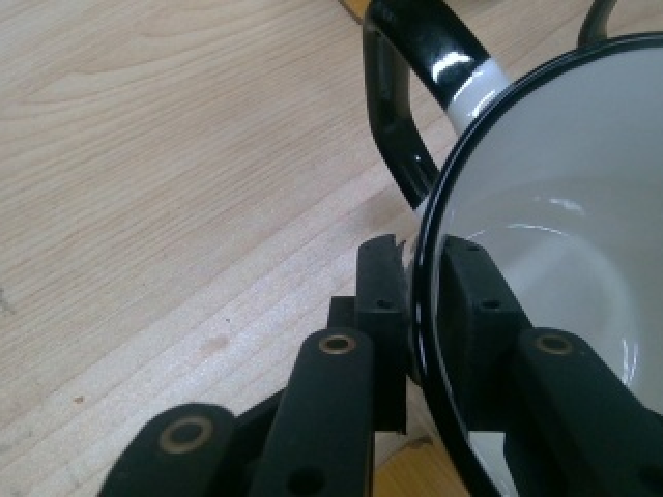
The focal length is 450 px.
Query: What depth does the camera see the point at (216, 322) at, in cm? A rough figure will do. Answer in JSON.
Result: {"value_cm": 16}
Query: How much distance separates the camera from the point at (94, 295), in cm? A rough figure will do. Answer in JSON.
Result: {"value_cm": 17}
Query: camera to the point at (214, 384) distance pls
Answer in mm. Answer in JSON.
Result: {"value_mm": 155}
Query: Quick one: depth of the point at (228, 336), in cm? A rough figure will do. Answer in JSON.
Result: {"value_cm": 16}
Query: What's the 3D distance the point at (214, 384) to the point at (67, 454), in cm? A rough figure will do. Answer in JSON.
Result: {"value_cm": 5}
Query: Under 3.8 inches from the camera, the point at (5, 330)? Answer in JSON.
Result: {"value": false}
